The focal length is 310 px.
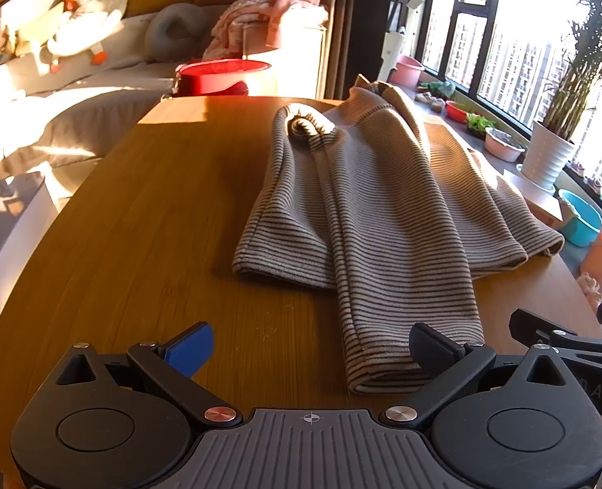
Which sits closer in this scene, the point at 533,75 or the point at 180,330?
the point at 180,330

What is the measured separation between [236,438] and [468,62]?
3509mm

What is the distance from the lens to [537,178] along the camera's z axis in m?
1.407

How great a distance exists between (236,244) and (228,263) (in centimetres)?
2.0

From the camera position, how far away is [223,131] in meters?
0.379

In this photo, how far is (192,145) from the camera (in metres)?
0.347

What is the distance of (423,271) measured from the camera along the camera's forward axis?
19.9 cm

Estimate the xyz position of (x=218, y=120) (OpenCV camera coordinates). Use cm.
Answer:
(-12.0, -18.0, 40.9)

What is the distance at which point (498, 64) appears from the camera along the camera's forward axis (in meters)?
1.992

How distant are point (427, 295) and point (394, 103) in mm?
300

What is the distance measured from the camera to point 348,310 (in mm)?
178

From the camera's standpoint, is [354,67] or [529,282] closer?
[529,282]

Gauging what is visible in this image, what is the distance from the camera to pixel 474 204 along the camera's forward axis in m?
0.260

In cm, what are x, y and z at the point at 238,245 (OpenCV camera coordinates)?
(-4.2, 0.0, 20.8)

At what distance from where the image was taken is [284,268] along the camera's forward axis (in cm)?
19.5

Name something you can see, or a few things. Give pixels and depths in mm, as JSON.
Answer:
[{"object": "wooden table", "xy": [153, 210], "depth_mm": 251}, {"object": "red basin", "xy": [222, 77], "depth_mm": 528}, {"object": "brown-and-beige striped sweater", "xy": [382, 210], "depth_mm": 254}]

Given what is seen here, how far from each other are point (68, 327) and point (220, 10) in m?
1.525

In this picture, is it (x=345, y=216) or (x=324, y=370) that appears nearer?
(x=324, y=370)
